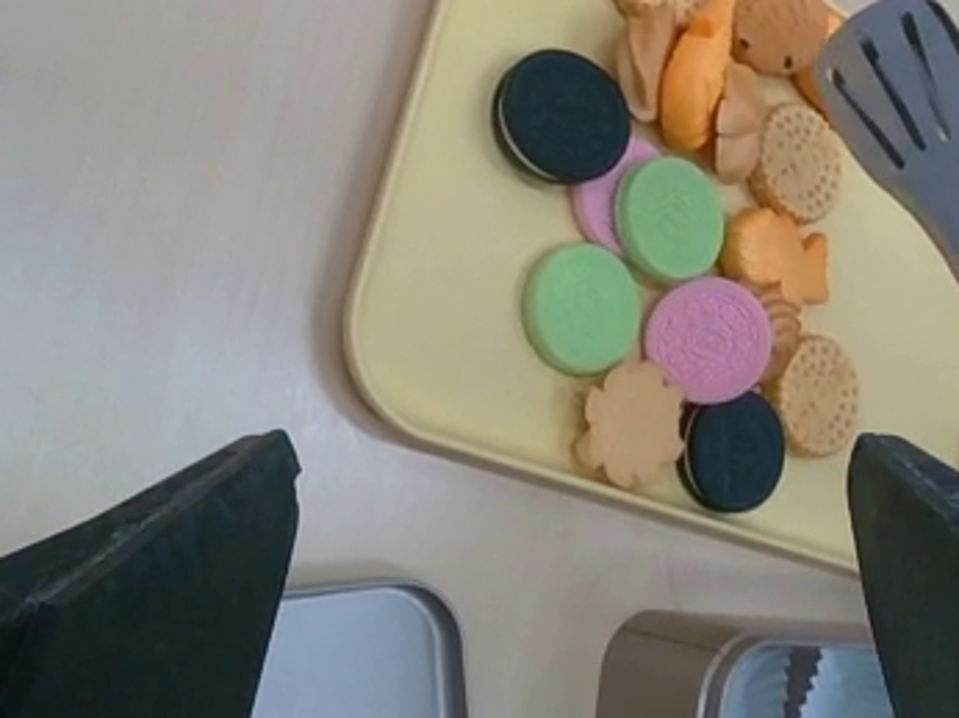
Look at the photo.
1. Relative to the gripper's fingertips, which is closer, the tan cookie at 819,383 or the yellow tray at 444,364?
the yellow tray
2. In image coordinates, must the yellow tray at 444,364 move up or down to reach the black cookie at 561,115?
up
3. The black cookie at 561,115 stays put; if you carried the tan cookie at 819,383 there, would you move it right or left across the image?
left
4. If the gripper moves 10 cm forward, will its fingertips undershoot the black cookie at 561,115? Write 1 for yes and 0 for no.
1
